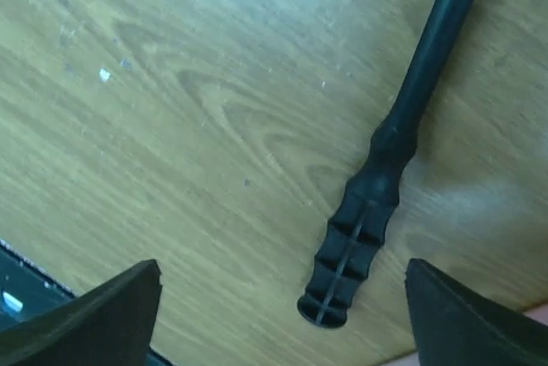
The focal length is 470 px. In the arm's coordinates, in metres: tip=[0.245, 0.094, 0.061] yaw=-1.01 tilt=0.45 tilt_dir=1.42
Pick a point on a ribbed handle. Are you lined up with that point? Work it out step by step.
Ribbed handle: at (353, 245)
Where the gripper would land: (326, 196)
Error right in the image ≈ 0.016 m
Error up in the image ≈ -0.011 m
Image right, in the arm's axes = (cos(yaw), sin(yaw)) = (cos(-1.01), sin(-1.01)) = (0.532, -0.847)
Image up, in the arm's axes = (-sin(yaw), cos(yaw)) = (0.847, 0.532)
Move = error right × image right + error up × image up = 0.016 × (0.532, -0.847) + (-0.011) × (0.847, 0.532) = (-0.001, -0.019) m
Target = tip + move = (0.245, 0.094) + (-0.001, -0.019) = (0.244, 0.075) m
Distance to move = √((-0.001)² + (-0.019)²) = 0.019 m
Lined up (within 0.02 m)? 0.019 < 0.02, so yes
